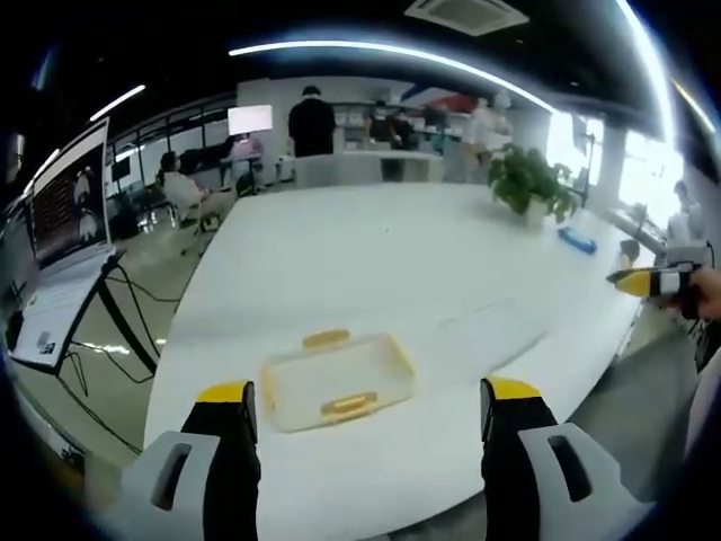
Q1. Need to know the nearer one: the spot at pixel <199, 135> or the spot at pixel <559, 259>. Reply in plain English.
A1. That's the spot at pixel <559, 259>.

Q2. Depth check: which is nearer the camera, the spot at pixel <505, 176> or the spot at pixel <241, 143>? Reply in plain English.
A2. The spot at pixel <505, 176>, I think.

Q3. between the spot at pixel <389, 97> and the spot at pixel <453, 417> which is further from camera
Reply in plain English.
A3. The spot at pixel <389, 97> lies farther out.

